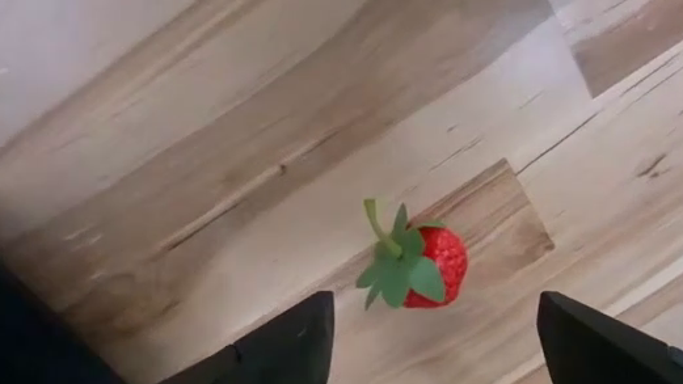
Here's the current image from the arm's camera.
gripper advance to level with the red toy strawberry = 26 mm.
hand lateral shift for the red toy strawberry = Left 8 mm.
